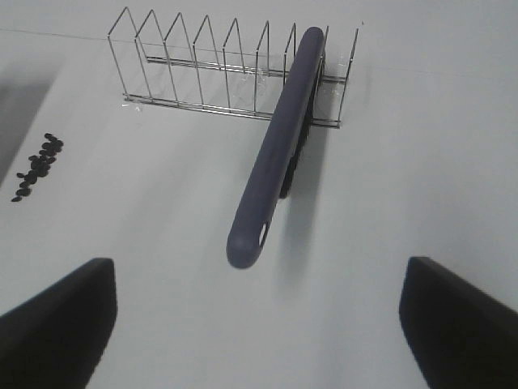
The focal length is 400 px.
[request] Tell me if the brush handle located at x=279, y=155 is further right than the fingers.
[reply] Yes
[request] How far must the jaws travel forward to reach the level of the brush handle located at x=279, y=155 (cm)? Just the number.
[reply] 25.1
